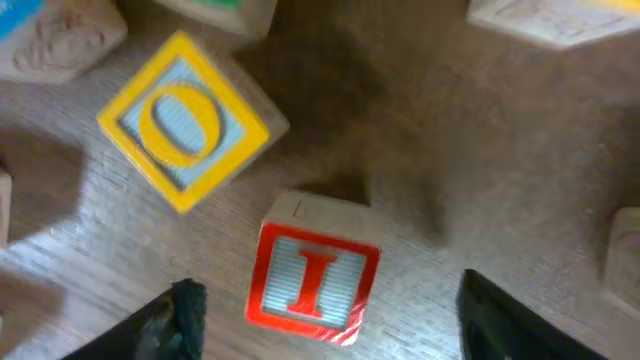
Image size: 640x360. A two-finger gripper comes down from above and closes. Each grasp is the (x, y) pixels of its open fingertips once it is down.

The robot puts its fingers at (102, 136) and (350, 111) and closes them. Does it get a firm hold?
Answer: Yes

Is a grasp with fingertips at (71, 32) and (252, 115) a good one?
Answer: No

